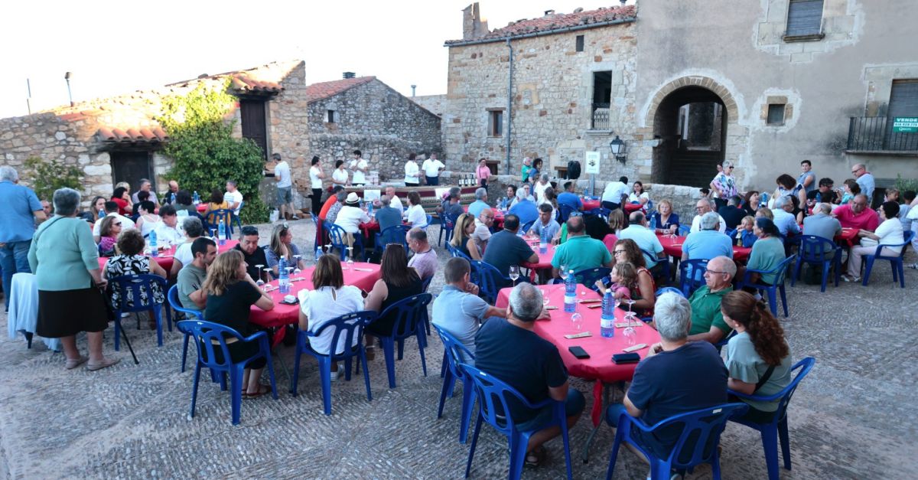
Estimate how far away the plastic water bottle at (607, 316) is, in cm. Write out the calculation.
Edges: (608, 289), (606, 337)
True size ≈ 35.4 cm
Size in the image = sqrt((608 - 606)^2 + (337 - 289)^2) = 48 px
Focal length ≈ 550 px
Depth = focal length * true size / size in the image = 550 * 35.4 / 48 = 405.6 cm
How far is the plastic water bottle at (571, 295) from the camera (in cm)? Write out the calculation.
Edges: (571, 272), (569, 313)
True size ≈ 34.5 cm
Size in the image = sqrt((571 - 569)^2 + (313 - 272)^2) = 41 px
Depth = focal length * true size / size in the image = 550 * 34.5 / 41 = 462.8 cm
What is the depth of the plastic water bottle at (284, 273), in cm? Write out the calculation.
Edges: (282, 256), (285, 295)
True size ≈ 36.9 cm
Size in the image = sqrt((285 - 282)^2 + (295 - 256)^2) = 39 px
Depth = focal length * true size / size in the image = 550 * 36.9 / 39 = 520.4 cm
